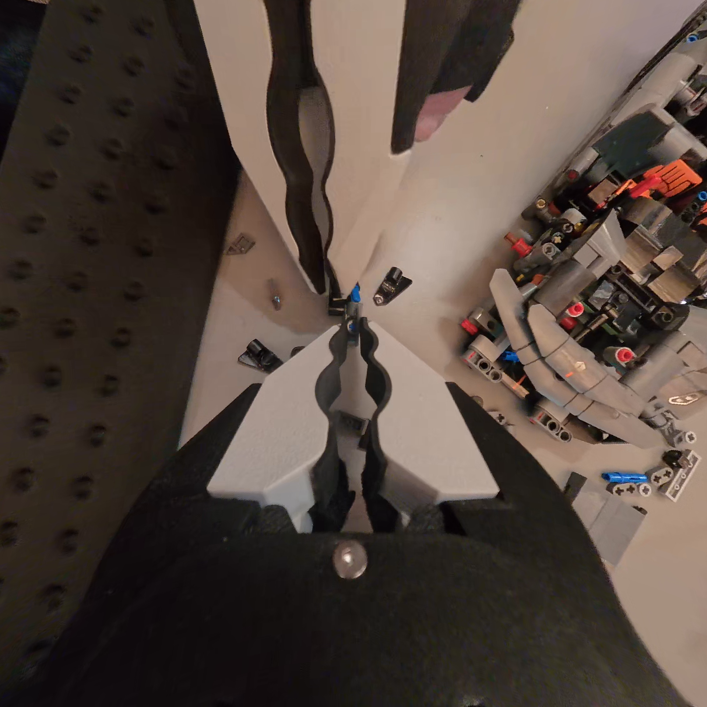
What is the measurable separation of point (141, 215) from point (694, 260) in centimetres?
26.2

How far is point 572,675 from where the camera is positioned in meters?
0.038

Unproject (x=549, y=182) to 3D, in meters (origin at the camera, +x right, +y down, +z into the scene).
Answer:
(0.123, -0.108, 0.186)

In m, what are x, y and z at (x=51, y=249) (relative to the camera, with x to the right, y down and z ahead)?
(-0.135, -0.046, 0.133)

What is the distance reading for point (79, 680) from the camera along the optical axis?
38 mm

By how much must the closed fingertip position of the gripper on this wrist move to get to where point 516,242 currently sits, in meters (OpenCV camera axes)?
(0.088, -0.045, 0.009)

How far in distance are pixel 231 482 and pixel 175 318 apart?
0.348 ft

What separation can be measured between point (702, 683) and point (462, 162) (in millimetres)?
333

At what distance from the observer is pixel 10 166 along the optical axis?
13.4 cm

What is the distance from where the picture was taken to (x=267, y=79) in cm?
8.8

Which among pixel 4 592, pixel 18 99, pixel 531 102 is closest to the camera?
pixel 4 592

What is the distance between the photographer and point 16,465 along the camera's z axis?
0.406ft

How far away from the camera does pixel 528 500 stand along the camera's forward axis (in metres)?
0.062

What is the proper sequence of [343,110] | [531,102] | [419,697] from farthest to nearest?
[531,102] → [343,110] → [419,697]

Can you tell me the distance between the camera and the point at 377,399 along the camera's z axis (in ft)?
0.344

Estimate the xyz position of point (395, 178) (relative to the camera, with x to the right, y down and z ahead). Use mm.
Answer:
(13, -55, 94)

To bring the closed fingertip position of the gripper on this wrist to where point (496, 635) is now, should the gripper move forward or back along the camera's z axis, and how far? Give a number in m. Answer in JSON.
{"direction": "back", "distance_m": 0.111}

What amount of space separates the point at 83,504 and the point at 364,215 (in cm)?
16.4

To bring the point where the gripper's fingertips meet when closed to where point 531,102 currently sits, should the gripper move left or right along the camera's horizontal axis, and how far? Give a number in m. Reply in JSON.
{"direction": "right", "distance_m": 0.114}

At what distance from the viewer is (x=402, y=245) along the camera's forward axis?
0.174 meters

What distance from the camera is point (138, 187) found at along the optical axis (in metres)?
0.140

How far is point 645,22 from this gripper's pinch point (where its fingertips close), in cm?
29.9

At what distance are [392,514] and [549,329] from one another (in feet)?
0.395

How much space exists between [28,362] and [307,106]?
15.8 cm

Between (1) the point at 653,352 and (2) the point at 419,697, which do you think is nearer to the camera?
(2) the point at 419,697

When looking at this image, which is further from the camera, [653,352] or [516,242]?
[516,242]

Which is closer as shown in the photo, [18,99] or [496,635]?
[496,635]
